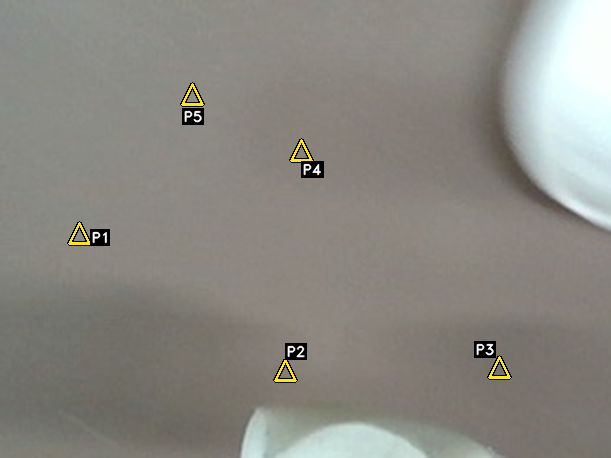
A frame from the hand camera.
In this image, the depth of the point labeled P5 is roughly 228 mm.
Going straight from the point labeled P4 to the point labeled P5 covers 31 mm.
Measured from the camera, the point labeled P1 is 235 mm away.
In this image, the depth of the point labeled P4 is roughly 231 mm.
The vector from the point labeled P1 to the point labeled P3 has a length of 124 mm.
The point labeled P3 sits 247 mm from the camera.
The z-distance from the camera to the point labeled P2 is 245 mm.
